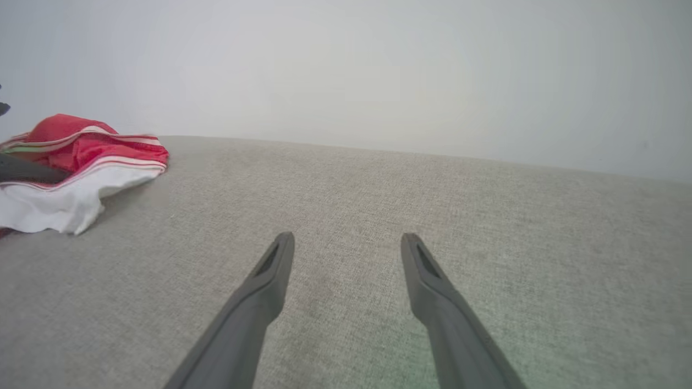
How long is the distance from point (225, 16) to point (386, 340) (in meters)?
0.585

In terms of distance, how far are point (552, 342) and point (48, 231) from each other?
39.2 cm

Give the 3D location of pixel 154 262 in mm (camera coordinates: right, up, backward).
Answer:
(-131, -47, -185)

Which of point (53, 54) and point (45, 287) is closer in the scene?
point (45, 287)

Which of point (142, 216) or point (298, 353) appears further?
point (142, 216)

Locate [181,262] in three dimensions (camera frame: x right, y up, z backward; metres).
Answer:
(-0.110, -0.046, -0.181)

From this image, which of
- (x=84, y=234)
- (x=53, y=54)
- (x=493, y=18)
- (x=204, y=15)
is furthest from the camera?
(x=53, y=54)

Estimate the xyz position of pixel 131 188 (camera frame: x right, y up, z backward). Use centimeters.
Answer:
(-23.3, 0.6, -29.2)

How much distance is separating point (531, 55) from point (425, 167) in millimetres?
250

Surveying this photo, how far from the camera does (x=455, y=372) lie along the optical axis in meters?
0.063

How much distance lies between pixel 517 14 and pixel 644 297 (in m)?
0.352

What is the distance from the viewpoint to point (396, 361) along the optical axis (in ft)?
0.376

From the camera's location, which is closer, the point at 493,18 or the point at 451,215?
the point at 451,215

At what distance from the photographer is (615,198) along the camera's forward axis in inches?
7.45

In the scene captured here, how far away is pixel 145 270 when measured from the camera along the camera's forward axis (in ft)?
0.592

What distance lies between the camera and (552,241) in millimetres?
158

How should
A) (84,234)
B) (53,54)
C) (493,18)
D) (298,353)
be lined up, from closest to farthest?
1. (298,353)
2. (84,234)
3. (493,18)
4. (53,54)

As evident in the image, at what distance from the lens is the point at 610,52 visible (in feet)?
1.027

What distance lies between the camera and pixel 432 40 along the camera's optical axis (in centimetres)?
38.5

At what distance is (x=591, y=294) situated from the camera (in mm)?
128

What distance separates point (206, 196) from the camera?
250 mm

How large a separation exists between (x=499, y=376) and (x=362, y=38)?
46.0 cm

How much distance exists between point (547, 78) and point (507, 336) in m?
0.376
